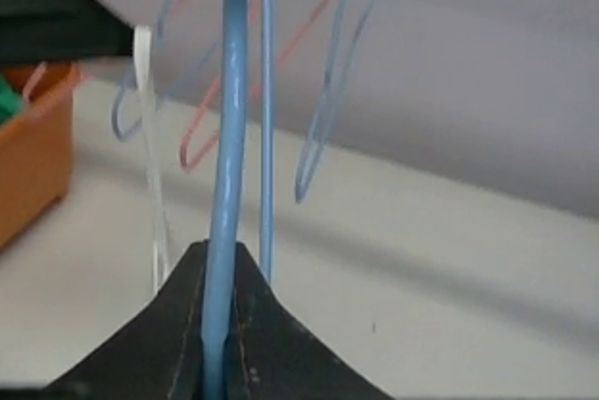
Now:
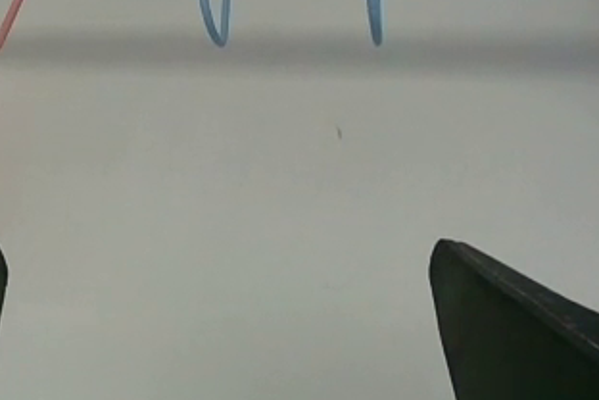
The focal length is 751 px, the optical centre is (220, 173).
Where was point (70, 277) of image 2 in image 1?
hidden
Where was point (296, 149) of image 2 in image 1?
[335, 327]
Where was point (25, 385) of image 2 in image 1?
out of view
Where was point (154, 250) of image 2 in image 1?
hidden
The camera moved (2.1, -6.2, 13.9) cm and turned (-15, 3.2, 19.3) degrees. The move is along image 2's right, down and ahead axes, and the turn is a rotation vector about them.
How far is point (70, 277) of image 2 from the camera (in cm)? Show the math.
Match in image 1: hidden, so can't triangulate
Depth by eye ≈ 59.3 cm
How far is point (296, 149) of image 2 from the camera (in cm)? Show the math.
Match in image 1: (335, 327)
Lens distortion: small
Corrected for the turn = (335, 327) rotated by (15, -3.2, -19.3) degrees = (303, 93)
Disparity in y = 93 - 149 = -56 px
Pixels from centre = 93 - 173 = -80 px
Depth = (focal length × move down - pixels from centre × move ahead) / disparity = (751 × (-6.2) - (-80) × 13.9) / (-56) = (-4656.2 - (-1112)) / (-56) = -3544.2 / (-56) = 63.3 cm
